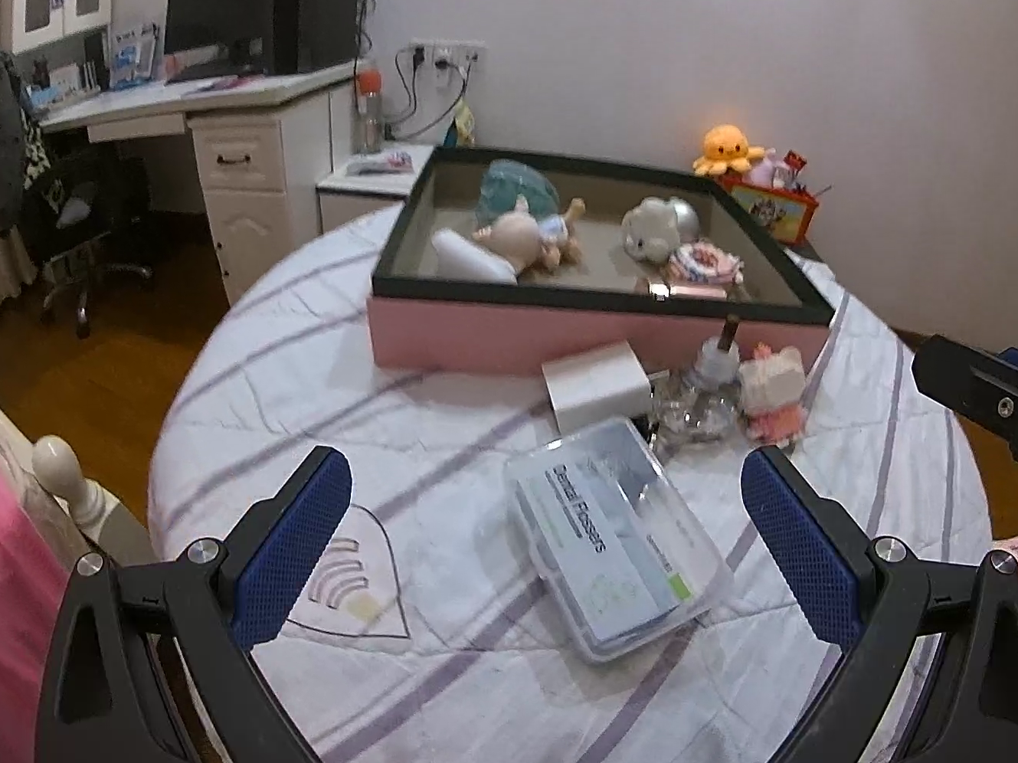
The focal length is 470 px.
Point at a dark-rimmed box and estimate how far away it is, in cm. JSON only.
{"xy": [427, 322], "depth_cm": 24.1}
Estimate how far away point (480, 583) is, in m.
0.16
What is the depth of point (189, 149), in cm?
147.2
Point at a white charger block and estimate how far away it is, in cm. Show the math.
Pixel: (597, 384)
Endpoints: (551, 399), (646, 374)
Size in pixels = sqrt((646 - 551)**2 + (399 - 374)**2) = 98 px
Real size ~ 4.8 cm
Distance = focal length * real size / size in pixels = 470 * 4.8 / 98 = 23.0 cm
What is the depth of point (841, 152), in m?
1.29
